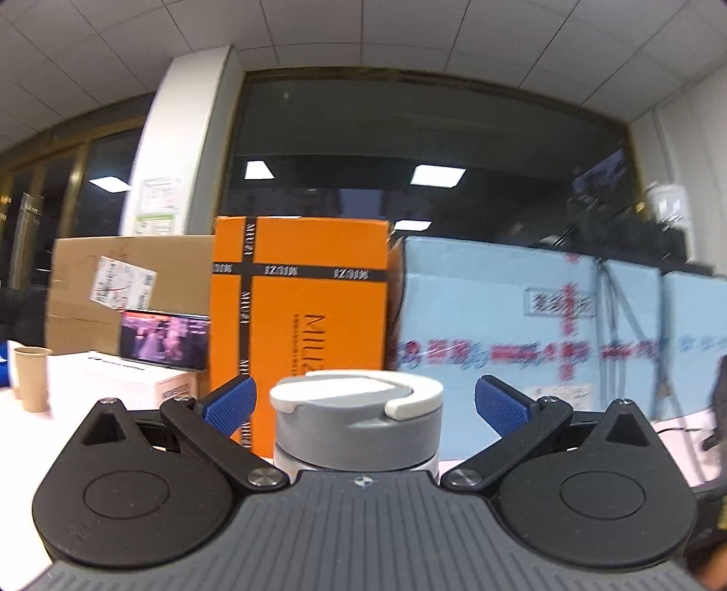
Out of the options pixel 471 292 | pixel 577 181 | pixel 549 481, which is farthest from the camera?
pixel 577 181

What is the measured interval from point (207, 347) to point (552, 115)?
115.47 inches

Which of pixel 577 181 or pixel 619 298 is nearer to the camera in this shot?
pixel 619 298

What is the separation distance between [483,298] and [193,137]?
1.970 metres

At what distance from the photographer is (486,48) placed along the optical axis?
1680 mm

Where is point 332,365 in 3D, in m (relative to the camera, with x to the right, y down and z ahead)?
(-0.034, 0.074, 0.369)

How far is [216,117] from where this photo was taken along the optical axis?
5.843 ft

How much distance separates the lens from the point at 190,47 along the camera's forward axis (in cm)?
164.4

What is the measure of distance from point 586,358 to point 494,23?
80.62 inches

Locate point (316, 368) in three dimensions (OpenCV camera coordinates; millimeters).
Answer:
(-52, 78, 369)

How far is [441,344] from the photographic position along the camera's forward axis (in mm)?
396

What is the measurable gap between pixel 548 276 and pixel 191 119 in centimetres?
209.9

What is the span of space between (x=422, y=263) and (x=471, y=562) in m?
0.376

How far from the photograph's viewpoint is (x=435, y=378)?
39.2 centimetres

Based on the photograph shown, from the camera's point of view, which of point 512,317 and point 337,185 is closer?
point 512,317

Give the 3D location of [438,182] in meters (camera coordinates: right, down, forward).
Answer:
(0.570, -0.885, 2.475)

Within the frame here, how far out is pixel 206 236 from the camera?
0.443 meters

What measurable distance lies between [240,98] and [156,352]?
7.700 ft

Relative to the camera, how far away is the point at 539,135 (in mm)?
2263

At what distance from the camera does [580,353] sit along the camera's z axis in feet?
1.344

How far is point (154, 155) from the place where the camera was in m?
1.663

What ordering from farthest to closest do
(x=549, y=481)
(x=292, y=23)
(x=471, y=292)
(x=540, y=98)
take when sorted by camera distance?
1. (x=540, y=98)
2. (x=292, y=23)
3. (x=471, y=292)
4. (x=549, y=481)

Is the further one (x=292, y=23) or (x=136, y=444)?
(x=292, y=23)
